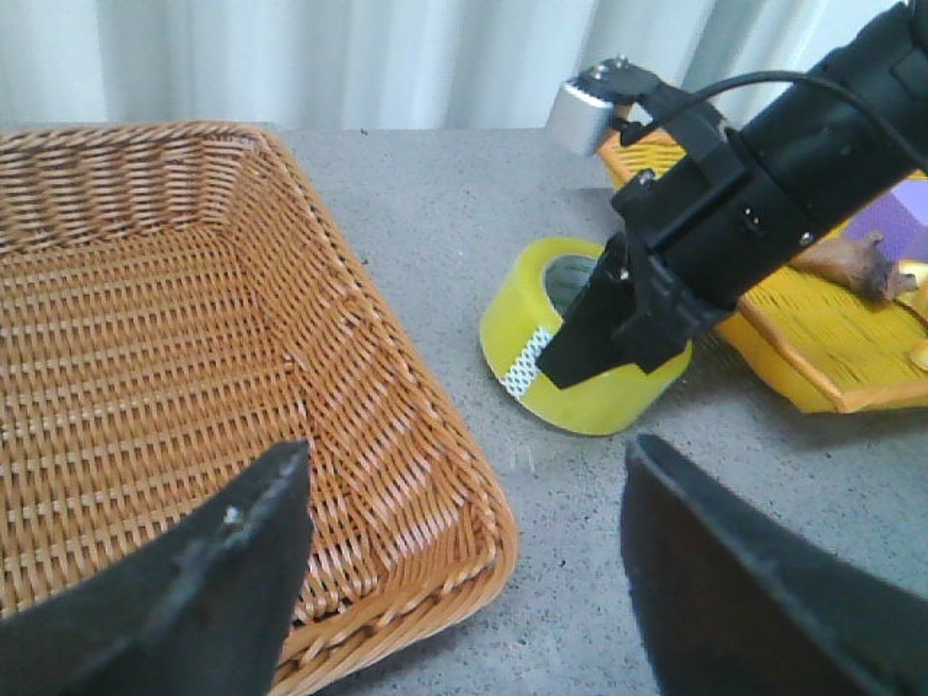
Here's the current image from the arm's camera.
The tape is at a depth of 39.6cm.
Measured left/right from the fingertips, the tape sits 5.3cm right.
